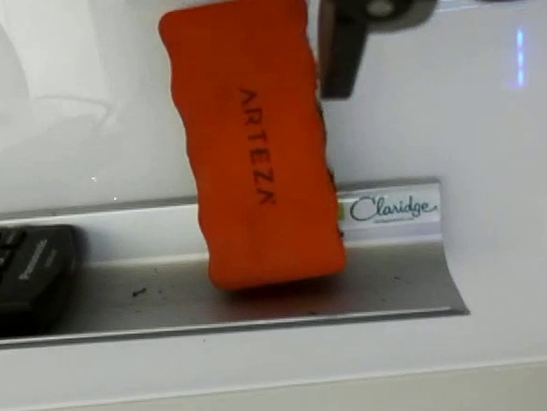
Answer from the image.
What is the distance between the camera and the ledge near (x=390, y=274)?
27.2 centimeters
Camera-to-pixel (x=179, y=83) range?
24.7 centimeters
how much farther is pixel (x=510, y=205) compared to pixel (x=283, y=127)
4.0 centimeters
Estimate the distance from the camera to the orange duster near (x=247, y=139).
25.4 centimeters
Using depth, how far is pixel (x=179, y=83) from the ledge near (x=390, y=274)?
11.0 centimeters
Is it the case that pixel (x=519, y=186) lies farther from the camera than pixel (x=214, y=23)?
Yes
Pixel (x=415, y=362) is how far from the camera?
32.3 centimeters
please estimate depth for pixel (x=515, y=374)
32.5 centimeters
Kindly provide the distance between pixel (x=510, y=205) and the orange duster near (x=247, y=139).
12.0 centimeters
